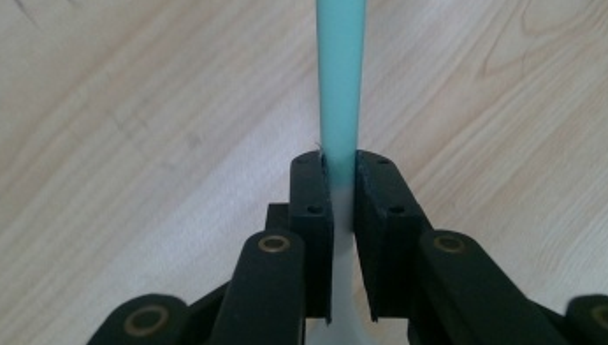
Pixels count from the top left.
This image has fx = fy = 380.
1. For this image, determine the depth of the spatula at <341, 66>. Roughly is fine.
It's 8 centimeters away.
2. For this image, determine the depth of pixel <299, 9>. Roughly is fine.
It's 18 centimeters away.
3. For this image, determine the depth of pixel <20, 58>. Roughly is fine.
It's 18 centimeters away.
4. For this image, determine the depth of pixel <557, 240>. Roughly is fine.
It's 16 centimeters away.
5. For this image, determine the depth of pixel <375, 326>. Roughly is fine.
It's 16 centimeters away.
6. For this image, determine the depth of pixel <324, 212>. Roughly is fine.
It's 8 centimeters away.
